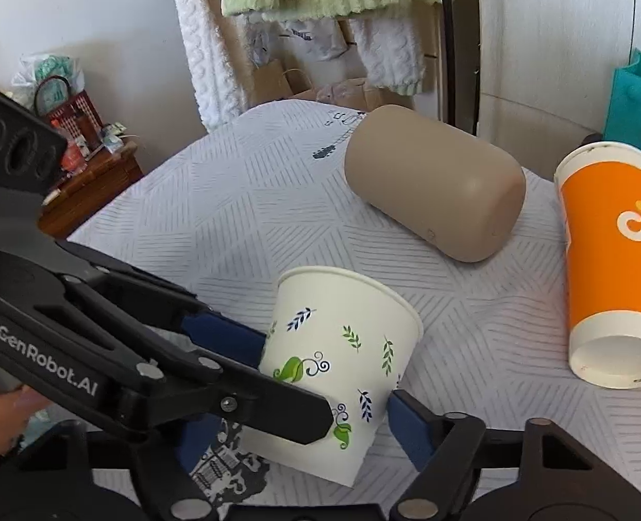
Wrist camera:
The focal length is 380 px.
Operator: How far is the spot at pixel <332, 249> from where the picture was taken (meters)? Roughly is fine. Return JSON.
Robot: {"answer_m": 0.26}
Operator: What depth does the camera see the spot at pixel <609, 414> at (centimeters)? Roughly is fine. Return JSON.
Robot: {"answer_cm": 15}
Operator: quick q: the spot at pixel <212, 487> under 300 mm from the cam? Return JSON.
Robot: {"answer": true}
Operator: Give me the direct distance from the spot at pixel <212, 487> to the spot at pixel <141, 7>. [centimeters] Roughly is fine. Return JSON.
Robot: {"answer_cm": 147}
